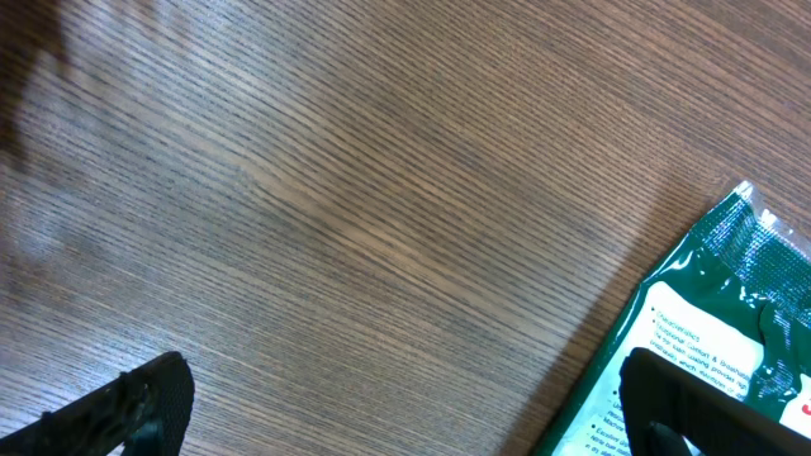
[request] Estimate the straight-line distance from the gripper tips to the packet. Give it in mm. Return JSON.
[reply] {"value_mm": 149}
